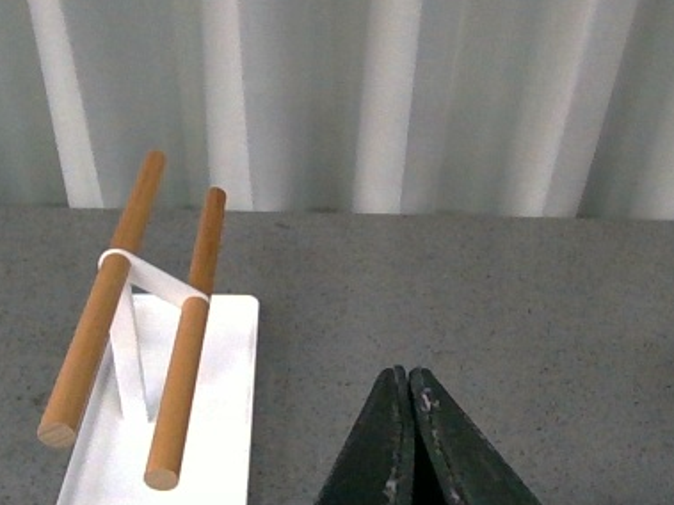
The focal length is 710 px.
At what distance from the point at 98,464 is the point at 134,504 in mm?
38

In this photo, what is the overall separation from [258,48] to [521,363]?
0.327 metres

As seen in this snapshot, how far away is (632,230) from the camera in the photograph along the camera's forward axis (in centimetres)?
70.3

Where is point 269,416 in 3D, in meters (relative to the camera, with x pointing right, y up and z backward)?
(-0.045, -0.108, -0.467)

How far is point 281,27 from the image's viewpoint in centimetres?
58.8

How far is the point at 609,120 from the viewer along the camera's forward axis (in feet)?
2.159

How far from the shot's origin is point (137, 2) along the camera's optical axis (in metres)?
0.586

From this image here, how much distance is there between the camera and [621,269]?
0.639 m

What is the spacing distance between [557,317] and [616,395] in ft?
0.291

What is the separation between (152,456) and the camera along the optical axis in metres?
0.300

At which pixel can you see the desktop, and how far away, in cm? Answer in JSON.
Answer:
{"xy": [617, 381], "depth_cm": 51.5}

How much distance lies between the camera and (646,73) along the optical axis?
0.645 m

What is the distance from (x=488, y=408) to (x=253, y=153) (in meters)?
0.305

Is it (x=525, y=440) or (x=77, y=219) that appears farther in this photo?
(x=77, y=219)

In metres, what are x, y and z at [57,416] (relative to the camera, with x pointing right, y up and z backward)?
(-0.110, -0.065, -0.277)

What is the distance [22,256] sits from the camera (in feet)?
1.996

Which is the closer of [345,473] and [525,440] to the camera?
[345,473]

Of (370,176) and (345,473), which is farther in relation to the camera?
(370,176)
